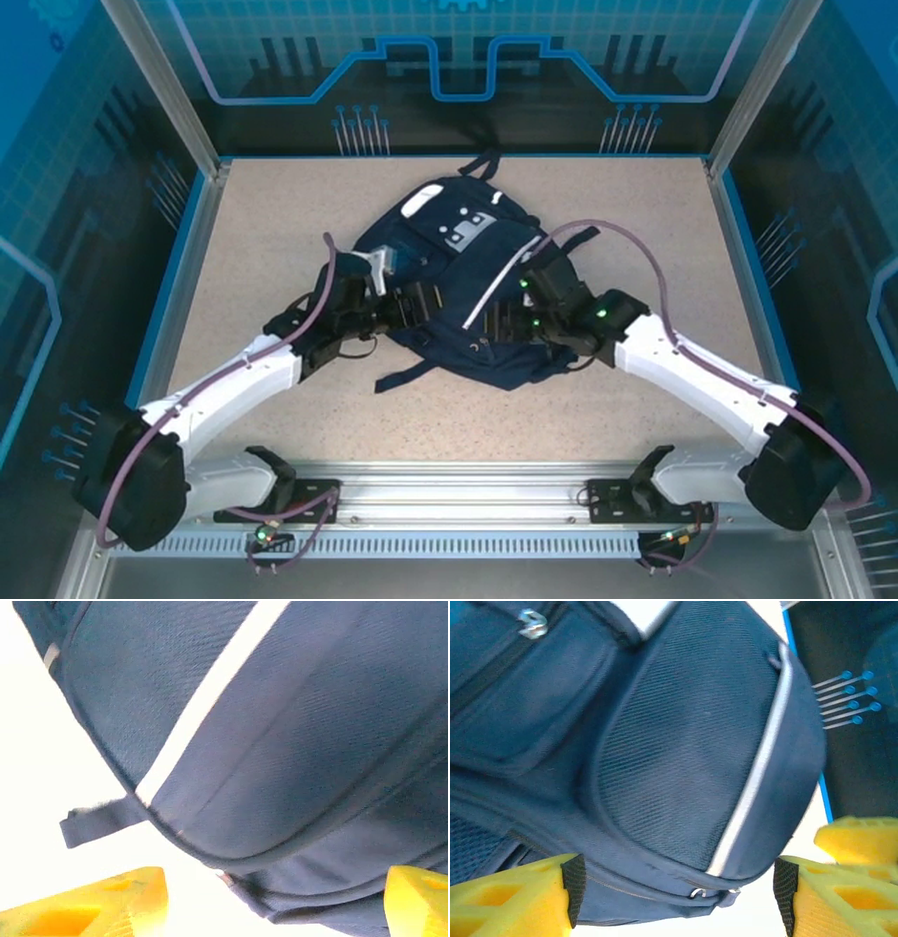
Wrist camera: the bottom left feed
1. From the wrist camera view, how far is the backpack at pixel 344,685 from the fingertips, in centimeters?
6 centimeters
